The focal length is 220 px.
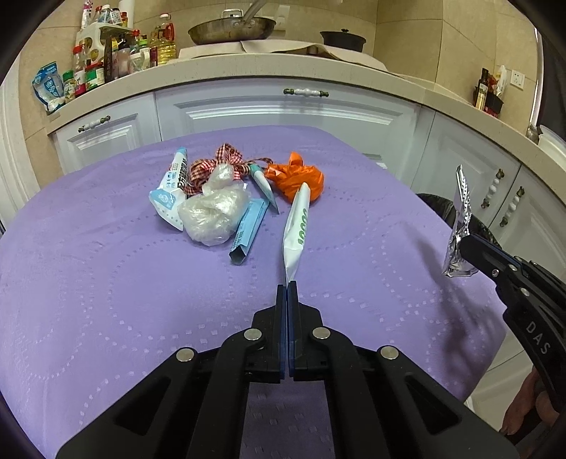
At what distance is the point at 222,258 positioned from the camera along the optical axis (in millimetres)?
161

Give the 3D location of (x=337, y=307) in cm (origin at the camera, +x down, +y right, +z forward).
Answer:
(4.6, 3.4, 13.6)

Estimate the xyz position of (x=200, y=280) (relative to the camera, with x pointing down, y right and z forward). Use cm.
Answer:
(3.1, -6.1, 14.4)

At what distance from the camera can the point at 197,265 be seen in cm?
15.3

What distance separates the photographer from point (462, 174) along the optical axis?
11.7cm

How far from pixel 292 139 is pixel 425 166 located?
1.751ft

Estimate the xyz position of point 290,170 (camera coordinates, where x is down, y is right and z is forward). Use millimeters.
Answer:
(-66, 4, 206)

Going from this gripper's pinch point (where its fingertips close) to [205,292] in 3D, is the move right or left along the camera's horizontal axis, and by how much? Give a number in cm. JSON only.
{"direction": "left", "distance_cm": 5.5}

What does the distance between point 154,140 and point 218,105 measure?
198mm

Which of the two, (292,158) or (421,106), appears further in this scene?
(421,106)

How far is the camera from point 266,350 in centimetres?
7.4

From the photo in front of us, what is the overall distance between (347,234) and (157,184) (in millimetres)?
234

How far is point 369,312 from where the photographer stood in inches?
5.25

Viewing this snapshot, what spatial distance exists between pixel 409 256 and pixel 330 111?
515mm

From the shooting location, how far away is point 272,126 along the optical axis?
41.2 cm

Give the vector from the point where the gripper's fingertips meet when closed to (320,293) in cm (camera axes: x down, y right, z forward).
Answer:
(0.4, 2.4, 1.3)

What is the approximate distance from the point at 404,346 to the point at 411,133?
0.75 m

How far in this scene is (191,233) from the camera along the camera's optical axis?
0.524 feet

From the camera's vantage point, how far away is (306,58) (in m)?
0.39

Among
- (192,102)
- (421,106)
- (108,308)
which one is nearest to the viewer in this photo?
(108,308)

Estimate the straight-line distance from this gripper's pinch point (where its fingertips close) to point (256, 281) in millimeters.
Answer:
27

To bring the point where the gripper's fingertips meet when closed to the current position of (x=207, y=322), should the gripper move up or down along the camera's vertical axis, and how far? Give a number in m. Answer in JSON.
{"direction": "down", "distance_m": 0.018}

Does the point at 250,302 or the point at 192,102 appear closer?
the point at 250,302

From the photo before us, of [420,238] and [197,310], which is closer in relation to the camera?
[197,310]

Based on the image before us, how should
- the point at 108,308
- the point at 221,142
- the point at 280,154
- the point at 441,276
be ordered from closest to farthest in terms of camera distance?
the point at 108,308 → the point at 441,276 → the point at 280,154 → the point at 221,142

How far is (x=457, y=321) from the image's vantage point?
12.3 centimetres

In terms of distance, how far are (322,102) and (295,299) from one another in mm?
574
